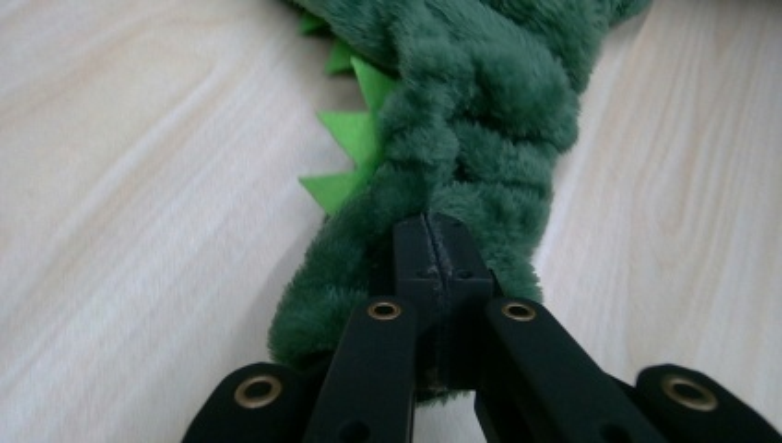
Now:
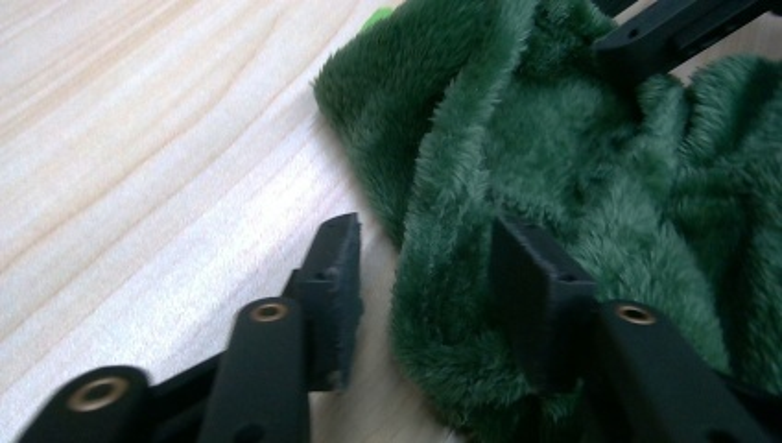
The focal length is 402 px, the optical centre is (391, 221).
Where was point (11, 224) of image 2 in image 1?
out of view
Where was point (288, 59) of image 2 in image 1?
out of view
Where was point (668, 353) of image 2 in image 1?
on the gripper
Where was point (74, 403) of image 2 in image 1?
on the gripper
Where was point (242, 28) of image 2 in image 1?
out of view
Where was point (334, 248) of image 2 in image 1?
on the gripper
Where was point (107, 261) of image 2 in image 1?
out of view
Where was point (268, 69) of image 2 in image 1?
out of view
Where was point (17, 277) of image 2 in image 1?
out of view
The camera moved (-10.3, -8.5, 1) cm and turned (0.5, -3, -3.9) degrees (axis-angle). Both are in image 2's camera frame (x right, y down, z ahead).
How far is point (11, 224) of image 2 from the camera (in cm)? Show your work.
Same point in image 1: out of view, so can't triangulate
Depth by eye ~ 11.0 cm
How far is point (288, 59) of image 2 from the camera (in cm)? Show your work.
Same point in image 1: out of view, so can't triangulate
Depth by eye ~ 14.4 cm
